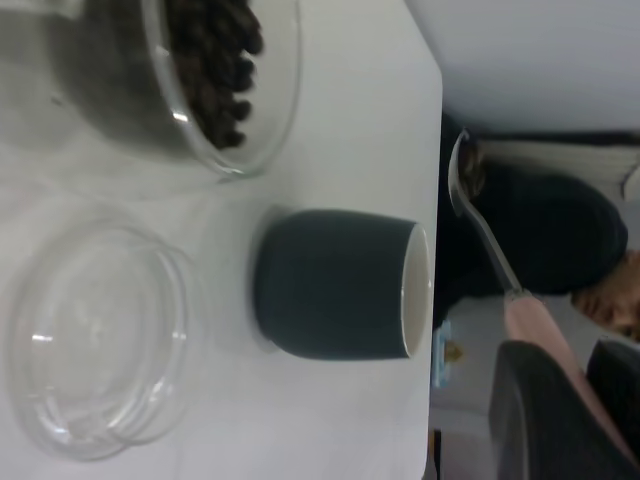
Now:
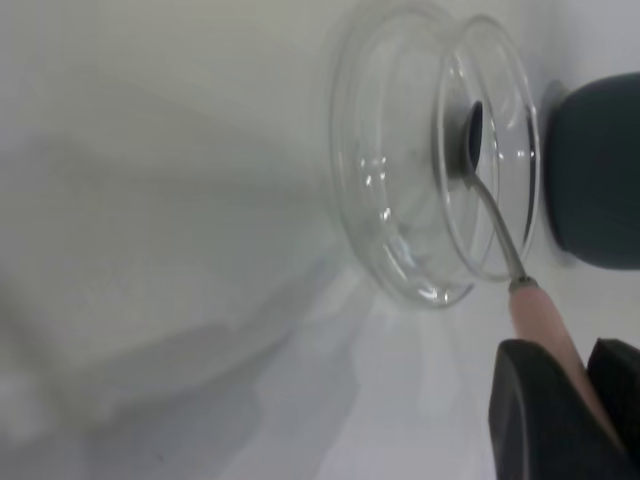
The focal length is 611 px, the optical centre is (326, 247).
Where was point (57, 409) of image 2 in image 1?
out of view
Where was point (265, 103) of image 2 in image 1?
out of view
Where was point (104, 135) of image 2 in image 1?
out of view
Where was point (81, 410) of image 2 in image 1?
out of view
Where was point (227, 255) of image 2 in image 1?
out of view
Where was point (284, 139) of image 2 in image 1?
out of view
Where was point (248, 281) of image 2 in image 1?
out of view
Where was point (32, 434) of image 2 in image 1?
out of view
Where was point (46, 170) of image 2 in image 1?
out of view
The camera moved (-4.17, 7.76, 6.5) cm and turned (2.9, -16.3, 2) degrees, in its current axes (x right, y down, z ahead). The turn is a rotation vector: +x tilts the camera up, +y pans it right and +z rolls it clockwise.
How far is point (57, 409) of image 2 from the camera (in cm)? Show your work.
Same point in image 1: out of view, so can't triangulate
Depth ≈ 9.2 cm
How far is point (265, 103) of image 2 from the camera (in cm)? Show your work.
Same point in image 1: out of view, so can't triangulate
Depth ≈ 13.1 cm
